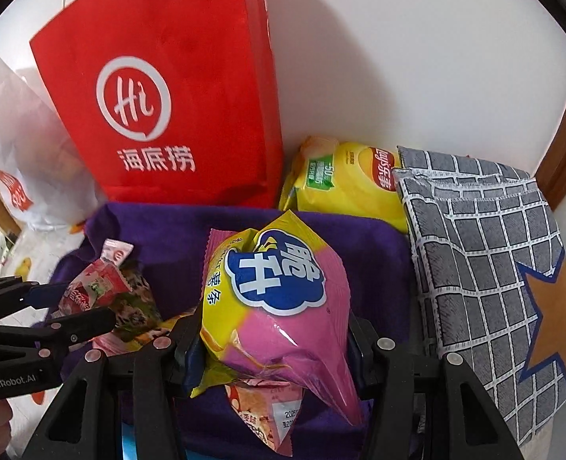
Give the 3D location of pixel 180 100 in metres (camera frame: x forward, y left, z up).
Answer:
(0.154, 0.076, 0.097)

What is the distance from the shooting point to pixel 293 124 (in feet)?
0.924

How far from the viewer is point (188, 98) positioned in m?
0.152

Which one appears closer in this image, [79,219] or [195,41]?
[195,41]

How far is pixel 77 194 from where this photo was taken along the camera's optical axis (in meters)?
0.245

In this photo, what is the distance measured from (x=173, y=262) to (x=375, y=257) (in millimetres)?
194

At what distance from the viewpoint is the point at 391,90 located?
0.743 ft

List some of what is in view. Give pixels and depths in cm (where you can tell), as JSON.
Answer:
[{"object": "grey checked cloth bag", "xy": [487, 257]}, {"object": "yellow chip bag", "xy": [345, 178], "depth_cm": 24.0}, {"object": "purple bin", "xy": [174, 233], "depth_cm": 24.4}]

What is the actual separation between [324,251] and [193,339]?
65mm

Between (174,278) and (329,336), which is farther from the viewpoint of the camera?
(174,278)

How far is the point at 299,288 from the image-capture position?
0.258 ft

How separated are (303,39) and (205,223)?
219 millimetres

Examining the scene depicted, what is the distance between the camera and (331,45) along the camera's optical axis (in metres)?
0.197

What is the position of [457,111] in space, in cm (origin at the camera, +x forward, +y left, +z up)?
(22.4, -22.2, 15.0)

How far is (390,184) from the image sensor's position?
9.48 inches

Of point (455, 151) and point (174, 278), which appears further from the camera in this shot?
point (455, 151)

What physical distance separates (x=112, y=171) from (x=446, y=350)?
353mm

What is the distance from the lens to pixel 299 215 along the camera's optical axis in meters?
0.225
